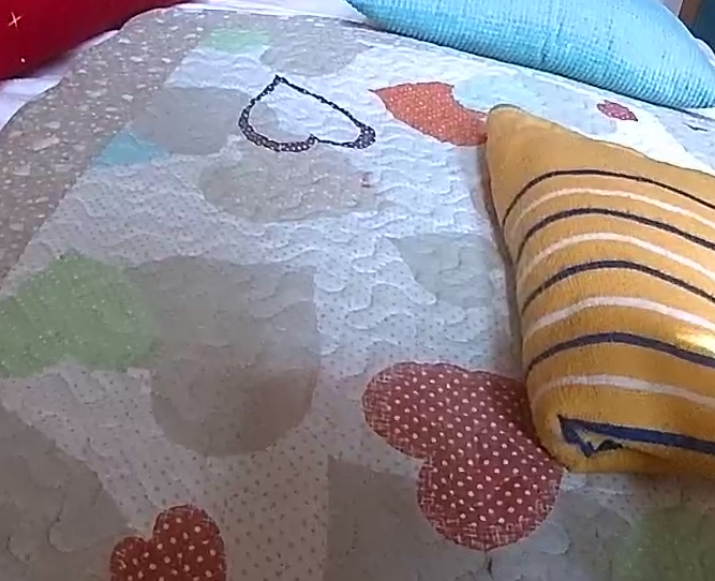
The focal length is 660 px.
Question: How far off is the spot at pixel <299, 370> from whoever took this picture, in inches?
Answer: In camera coordinates, the spot at pixel <299, 370> has a depth of 11.2 inches.

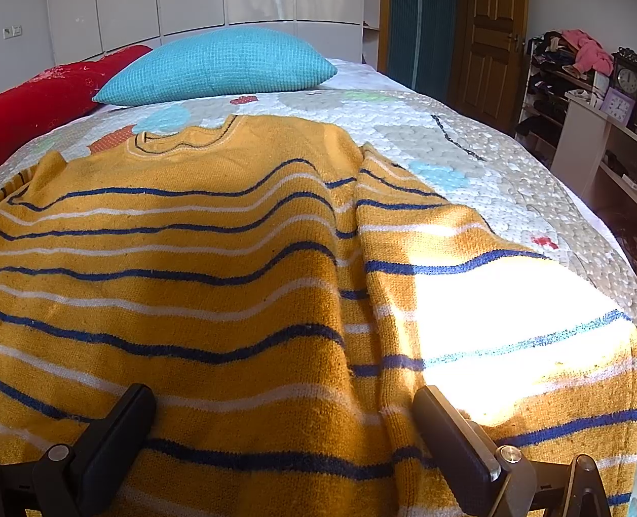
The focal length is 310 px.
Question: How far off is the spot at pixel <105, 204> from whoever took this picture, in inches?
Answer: In camera coordinates, the spot at pixel <105, 204> has a depth of 7.6 inches.

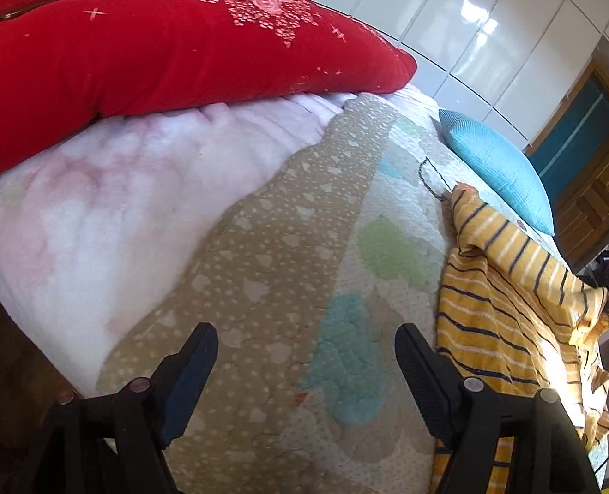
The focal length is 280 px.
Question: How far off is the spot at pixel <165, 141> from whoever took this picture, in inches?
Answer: In camera coordinates, the spot at pixel <165, 141> has a depth of 9.5 inches.

